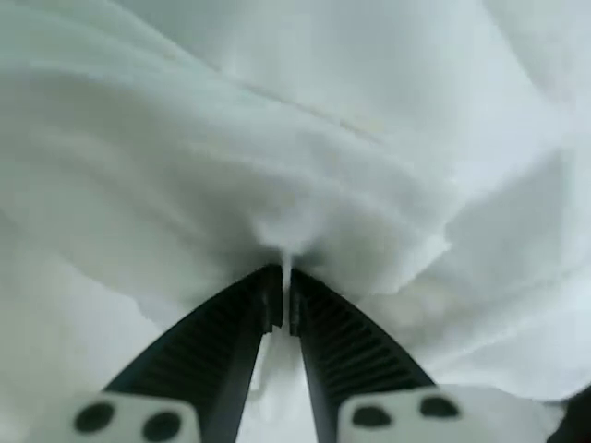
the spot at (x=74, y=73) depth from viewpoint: 0.101 metres
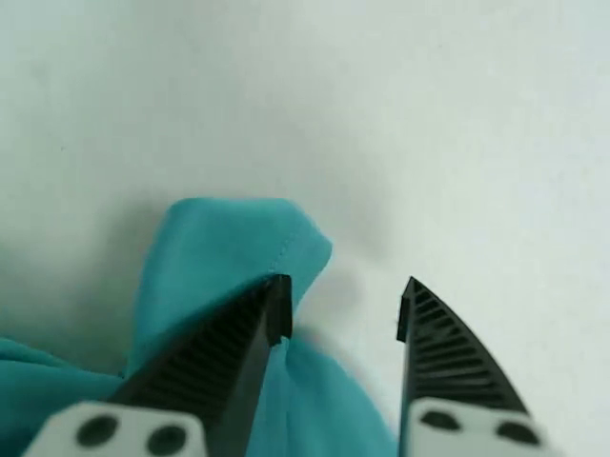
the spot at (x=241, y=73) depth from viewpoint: 0.138 metres
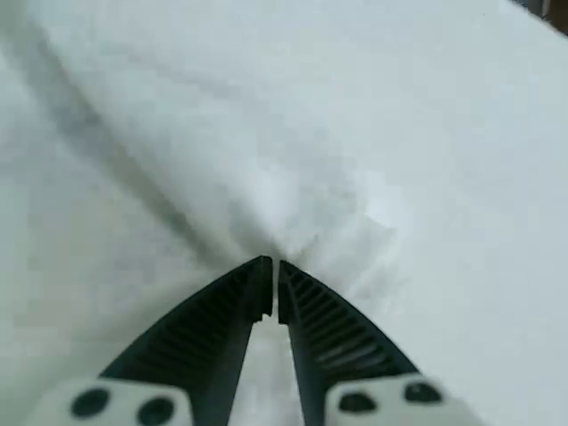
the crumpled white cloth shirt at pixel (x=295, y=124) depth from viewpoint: 0.203 metres
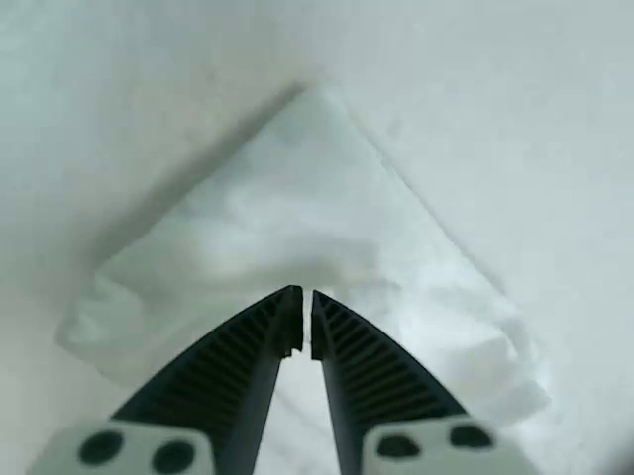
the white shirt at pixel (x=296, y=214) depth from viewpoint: 0.199 metres
